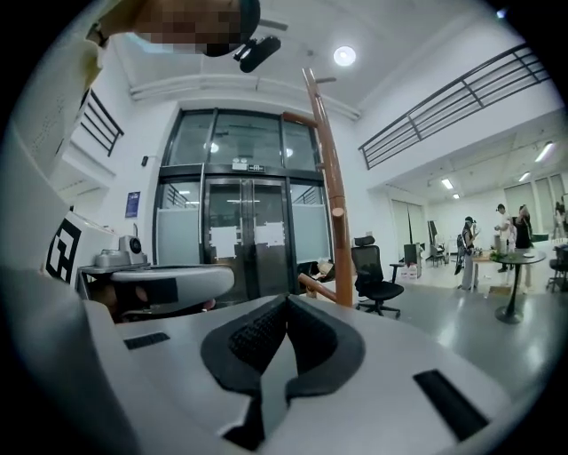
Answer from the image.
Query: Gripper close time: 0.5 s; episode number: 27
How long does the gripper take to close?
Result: The gripper takes 0.5 s to close.
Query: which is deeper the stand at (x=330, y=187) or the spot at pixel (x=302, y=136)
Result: The spot at pixel (x=302, y=136).
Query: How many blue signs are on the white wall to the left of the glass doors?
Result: There is one blue sign on that wall.
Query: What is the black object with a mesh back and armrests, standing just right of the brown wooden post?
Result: An office chair
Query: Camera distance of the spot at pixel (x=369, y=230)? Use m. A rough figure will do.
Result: Approx. 3.2m.
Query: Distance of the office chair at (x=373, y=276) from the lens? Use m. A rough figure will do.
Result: Approx. 1.8m.
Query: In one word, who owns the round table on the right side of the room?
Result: Unknown
